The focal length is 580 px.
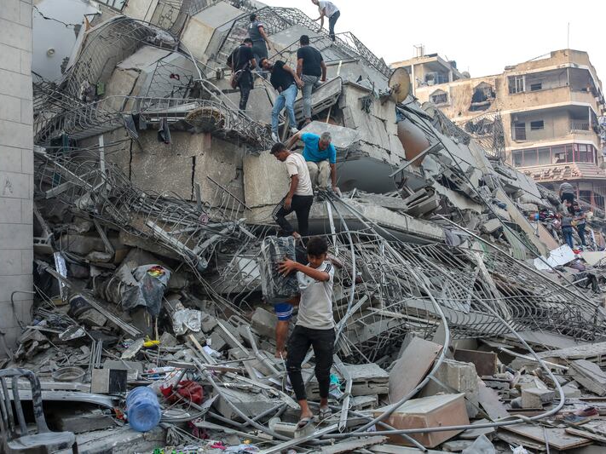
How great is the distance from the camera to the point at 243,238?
8.15 meters

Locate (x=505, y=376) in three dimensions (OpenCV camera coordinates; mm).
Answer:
(2170, 1611, 6267)

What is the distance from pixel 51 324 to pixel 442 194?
8636mm

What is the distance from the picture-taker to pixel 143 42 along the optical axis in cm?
1238

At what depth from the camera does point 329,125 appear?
976 cm

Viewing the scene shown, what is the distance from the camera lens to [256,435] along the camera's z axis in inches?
186

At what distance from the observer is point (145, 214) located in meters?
8.07

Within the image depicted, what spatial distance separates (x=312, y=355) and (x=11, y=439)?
3153mm

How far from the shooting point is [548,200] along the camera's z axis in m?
23.8

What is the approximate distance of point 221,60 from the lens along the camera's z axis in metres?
13.2

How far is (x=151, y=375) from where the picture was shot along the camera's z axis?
578 cm

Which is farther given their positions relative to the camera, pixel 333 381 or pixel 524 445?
pixel 333 381

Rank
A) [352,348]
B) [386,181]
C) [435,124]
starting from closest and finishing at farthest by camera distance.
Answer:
[352,348], [386,181], [435,124]

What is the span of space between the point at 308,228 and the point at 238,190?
6.40ft

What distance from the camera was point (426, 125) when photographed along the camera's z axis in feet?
46.4

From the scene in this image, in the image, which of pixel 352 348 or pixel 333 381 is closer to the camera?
pixel 333 381

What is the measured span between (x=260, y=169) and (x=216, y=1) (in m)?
7.50

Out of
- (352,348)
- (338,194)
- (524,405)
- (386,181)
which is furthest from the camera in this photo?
(386,181)

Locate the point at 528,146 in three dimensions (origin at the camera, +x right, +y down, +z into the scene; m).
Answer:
(15.41, -5.49, 39.96)

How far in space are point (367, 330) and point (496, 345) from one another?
1.86 metres

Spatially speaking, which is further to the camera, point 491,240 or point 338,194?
point 491,240

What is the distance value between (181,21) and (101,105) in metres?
4.09

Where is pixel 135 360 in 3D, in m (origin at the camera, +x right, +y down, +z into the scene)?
(-1.79, 1.43, 6.27)
